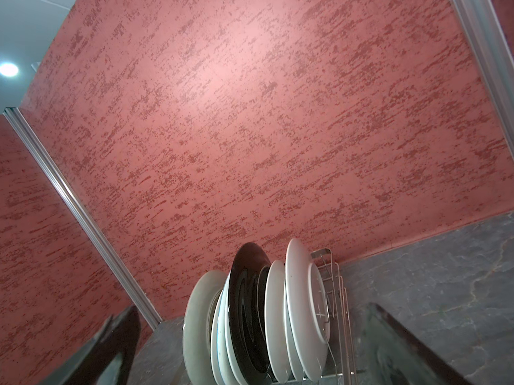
Based on this wrist cam shot, is the plate at (203,299) left of where the TCP is now?
(1) No
(2) Yes
-> (2) Yes
Based on this wrist cam shot, is the rack at (338,382) left of where the TCP is now?
(1) Yes
(2) No
-> (2) No
What is the depth gap between the gripper fingertips and the rack at (338,382), along the approach direction only?
(1) 3.1 inches
(2) 5.1 inches
-> (2) 5.1 inches
Given the gripper's current pointing direction, how far ahead of the fingertips is the plate at (203,299)?
(1) 18.9 inches
(2) 9.3 inches
-> (2) 9.3 inches
